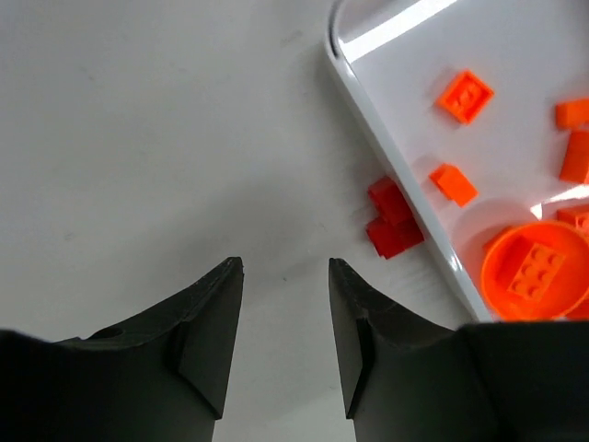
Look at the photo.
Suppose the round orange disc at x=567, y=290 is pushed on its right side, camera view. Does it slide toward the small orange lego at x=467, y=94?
yes
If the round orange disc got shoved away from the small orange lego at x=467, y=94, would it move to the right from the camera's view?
yes
